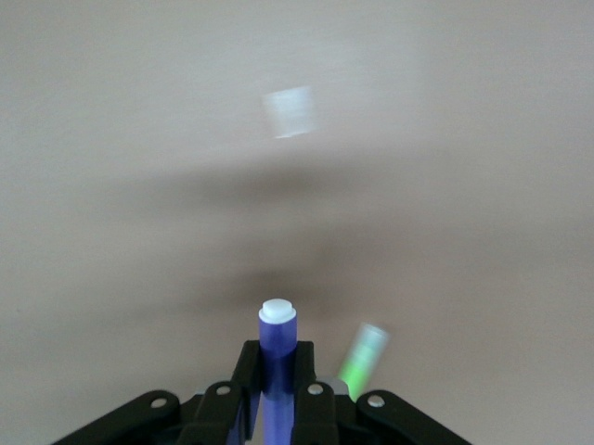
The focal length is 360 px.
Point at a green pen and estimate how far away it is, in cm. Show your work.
Position in the image: (364, 358)
Endpoints: (348, 389), (377, 327)
Size in the image = √((377 − 348)² + (389 − 327)²) = 68 px
Physical size ≈ 5.8 cm
Depth = focal length × physical size ÷ size in the image = 360 × 5.8 ÷ 68 = 30.7 cm
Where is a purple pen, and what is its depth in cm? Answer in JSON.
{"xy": [277, 337], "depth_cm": 14.6}
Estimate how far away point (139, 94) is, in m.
0.234
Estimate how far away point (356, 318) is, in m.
0.284
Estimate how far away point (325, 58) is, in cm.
23.4
